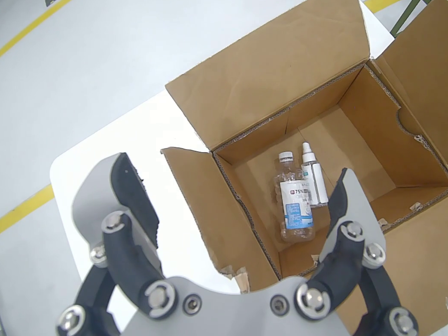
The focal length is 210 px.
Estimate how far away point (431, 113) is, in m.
0.272
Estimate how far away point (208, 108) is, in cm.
31.3
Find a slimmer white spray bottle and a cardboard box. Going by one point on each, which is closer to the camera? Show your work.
Slimmer white spray bottle: pixel (311, 166), depth ≈ 43.0 cm
Cardboard box: pixel (422, 119), depth ≈ 28.7 cm
Depths: 28.7 < 43.0
Answer: cardboard box
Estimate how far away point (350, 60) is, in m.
0.318
